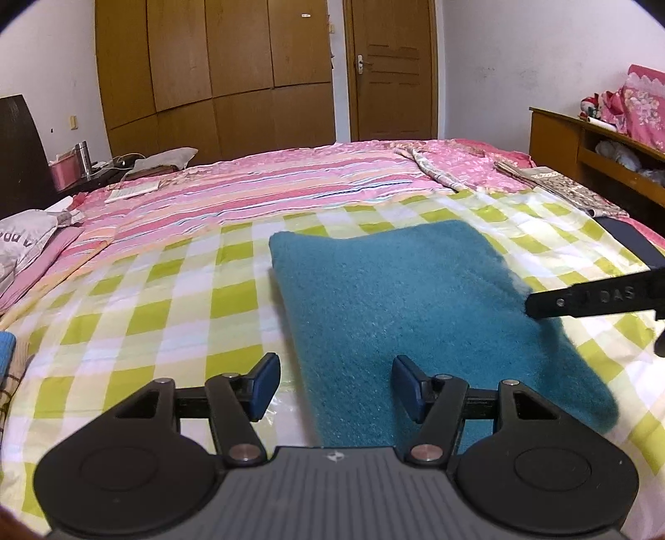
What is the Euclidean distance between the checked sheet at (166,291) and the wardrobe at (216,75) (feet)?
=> 6.5
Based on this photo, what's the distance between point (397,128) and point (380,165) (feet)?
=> 7.4
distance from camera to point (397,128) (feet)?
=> 8.7
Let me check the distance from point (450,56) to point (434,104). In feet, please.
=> 1.8
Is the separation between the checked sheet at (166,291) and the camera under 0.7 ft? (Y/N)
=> N
